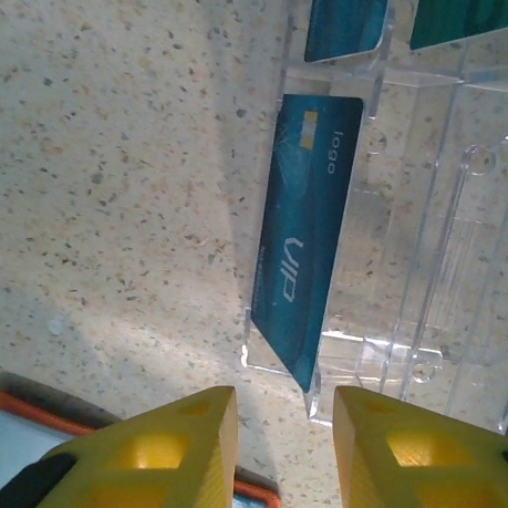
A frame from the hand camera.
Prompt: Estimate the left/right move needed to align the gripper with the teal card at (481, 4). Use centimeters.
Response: 4.3 centimeters to the right.

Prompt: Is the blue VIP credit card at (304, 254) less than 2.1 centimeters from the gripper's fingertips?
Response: No.

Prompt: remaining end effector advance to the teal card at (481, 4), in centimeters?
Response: It's 4.0 centimeters.

